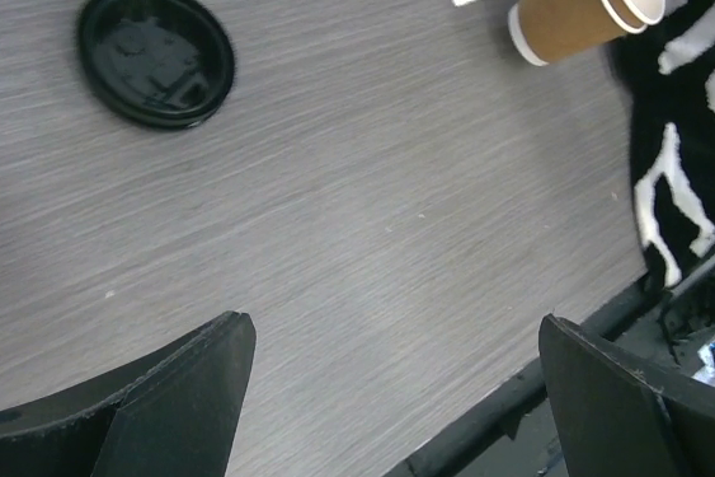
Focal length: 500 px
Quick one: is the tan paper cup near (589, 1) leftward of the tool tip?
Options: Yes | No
No
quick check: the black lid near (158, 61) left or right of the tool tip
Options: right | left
left
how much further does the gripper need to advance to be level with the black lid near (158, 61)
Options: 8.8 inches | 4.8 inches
8.8 inches
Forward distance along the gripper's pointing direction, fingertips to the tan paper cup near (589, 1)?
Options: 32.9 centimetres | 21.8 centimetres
32.9 centimetres
